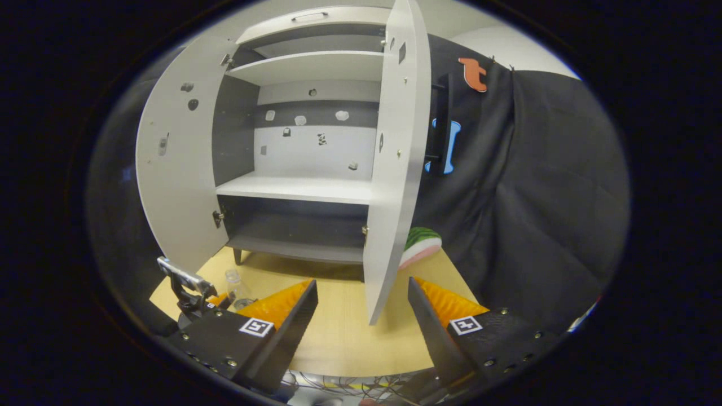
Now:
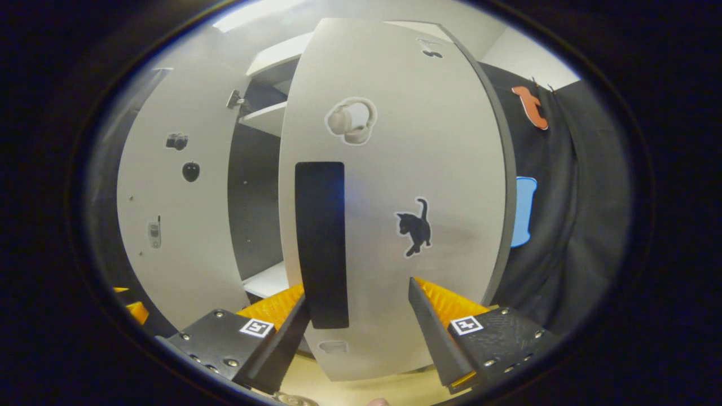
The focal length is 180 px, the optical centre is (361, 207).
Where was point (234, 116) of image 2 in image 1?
[224, 70]
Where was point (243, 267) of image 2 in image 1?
[217, 176]
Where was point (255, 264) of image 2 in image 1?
[224, 176]
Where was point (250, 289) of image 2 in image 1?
[220, 193]
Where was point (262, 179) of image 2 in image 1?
[234, 113]
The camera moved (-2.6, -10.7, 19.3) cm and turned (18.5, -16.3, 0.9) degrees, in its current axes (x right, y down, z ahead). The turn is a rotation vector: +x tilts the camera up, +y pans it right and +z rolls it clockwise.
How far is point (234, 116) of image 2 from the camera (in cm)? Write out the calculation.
Match in image 1: (224, 70)
Lens distortion: too large to triangulate
Depth by eye ≈ 27.8 cm
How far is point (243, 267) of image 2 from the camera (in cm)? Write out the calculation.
Match in image 1: (217, 176)
Lens distortion: too large to triangulate
Depth by eye ≈ 34.3 cm
